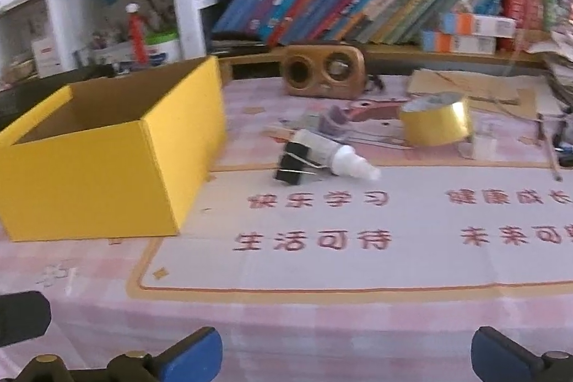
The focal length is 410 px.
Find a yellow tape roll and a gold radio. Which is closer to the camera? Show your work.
Yellow tape roll: pixel (438, 119), depth ≈ 43.7 cm
Gold radio: pixel (312, 69), depth ≈ 60.1 cm
Comparison: 43.7 < 60.1
Answer: yellow tape roll
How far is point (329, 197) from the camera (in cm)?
40.2
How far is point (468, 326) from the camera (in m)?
0.273
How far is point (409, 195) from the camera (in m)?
0.400
